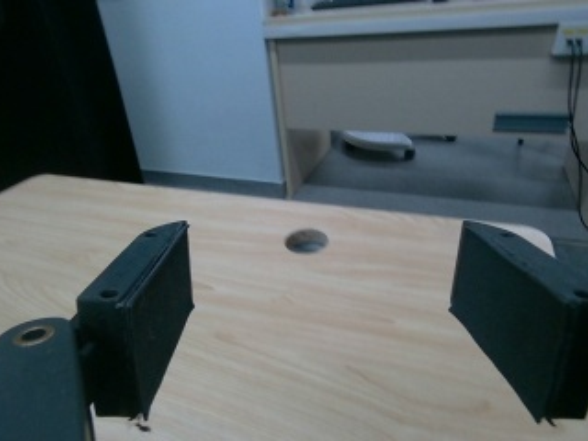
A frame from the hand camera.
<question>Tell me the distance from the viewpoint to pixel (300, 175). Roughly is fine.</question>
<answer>The depth is 1.9 metres.</answer>
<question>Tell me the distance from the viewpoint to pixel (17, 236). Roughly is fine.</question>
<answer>The depth is 0.5 metres.</answer>
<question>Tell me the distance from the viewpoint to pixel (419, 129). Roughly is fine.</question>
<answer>The depth is 1.4 metres.</answer>
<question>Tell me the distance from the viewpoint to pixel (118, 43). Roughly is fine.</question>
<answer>The depth is 1.8 metres.</answer>
